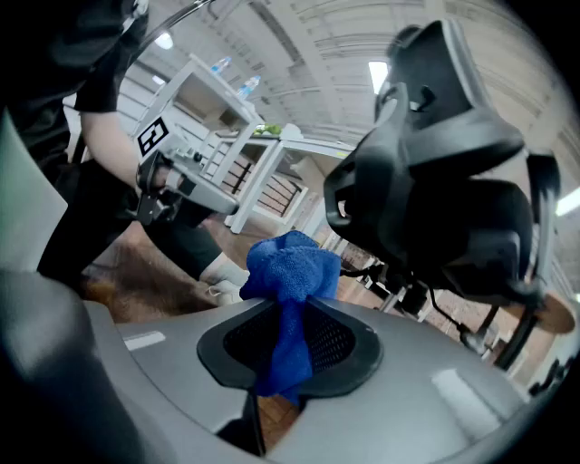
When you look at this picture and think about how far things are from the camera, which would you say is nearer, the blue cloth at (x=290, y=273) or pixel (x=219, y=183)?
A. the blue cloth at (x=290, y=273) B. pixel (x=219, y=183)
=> A
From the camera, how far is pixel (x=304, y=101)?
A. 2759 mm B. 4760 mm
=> A
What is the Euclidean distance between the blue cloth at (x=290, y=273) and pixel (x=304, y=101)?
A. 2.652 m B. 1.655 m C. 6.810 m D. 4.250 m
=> D
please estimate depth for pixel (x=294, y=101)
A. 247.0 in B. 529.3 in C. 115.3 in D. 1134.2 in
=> C
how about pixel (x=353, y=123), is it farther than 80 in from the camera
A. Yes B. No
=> A
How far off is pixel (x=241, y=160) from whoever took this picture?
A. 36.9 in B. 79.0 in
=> B
